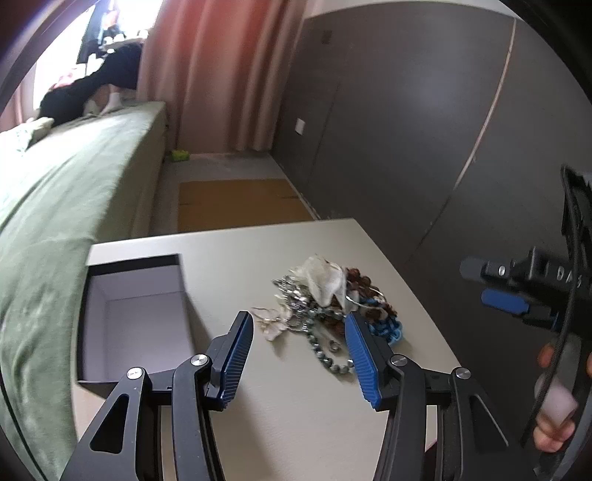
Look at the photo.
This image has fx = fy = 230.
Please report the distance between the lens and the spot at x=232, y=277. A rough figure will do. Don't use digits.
ten inches
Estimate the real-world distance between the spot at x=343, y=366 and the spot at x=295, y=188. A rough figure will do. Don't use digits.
fifty inches
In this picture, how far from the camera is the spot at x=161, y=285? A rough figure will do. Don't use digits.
eight inches
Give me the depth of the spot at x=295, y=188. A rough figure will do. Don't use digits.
fifty-three inches
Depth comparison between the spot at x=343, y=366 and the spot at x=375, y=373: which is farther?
the spot at x=343, y=366
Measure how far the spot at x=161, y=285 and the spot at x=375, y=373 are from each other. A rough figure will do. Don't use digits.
eight inches
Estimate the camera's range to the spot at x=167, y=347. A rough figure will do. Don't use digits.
seven inches
